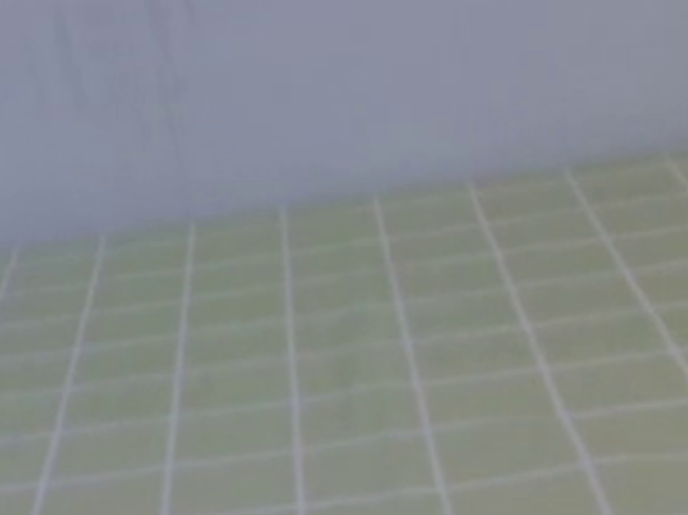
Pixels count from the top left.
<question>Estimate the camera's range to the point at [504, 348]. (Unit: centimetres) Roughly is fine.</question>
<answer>Close to 64cm.</answer>
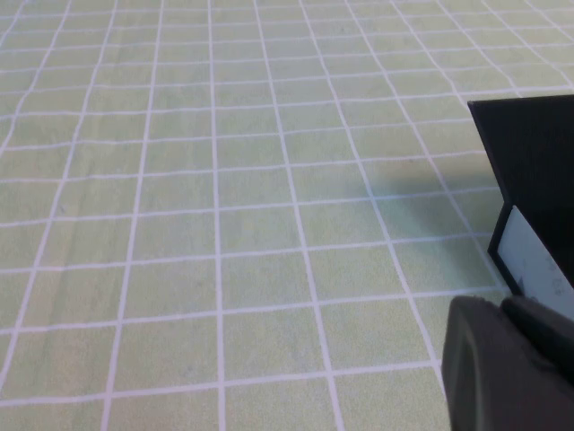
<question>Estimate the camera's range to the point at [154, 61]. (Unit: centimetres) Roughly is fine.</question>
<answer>Close to 50cm.</answer>
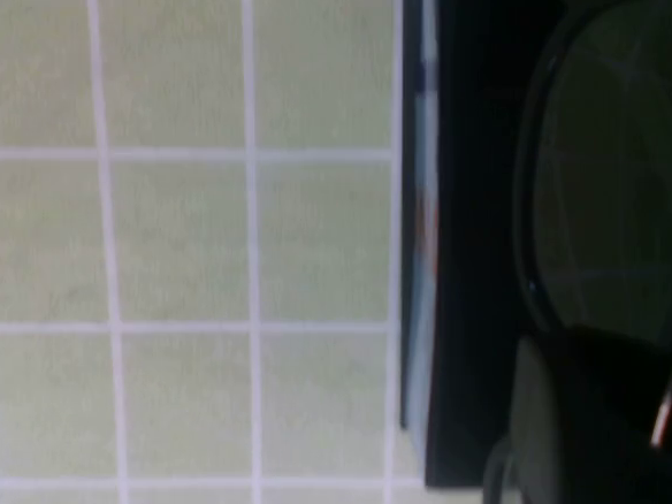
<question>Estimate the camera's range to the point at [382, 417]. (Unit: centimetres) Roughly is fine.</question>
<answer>Close to 21cm.</answer>
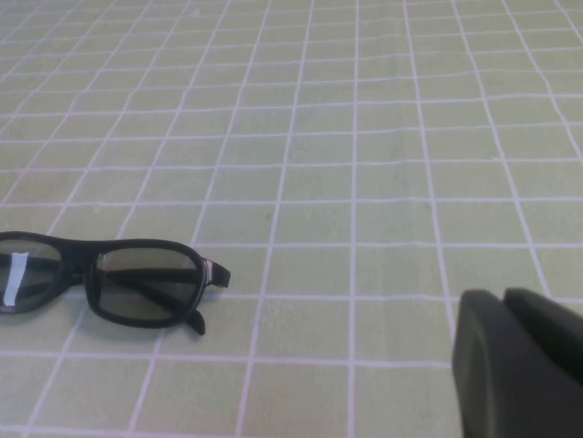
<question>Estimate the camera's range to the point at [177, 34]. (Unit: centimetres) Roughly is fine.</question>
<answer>Close to 64cm.</answer>
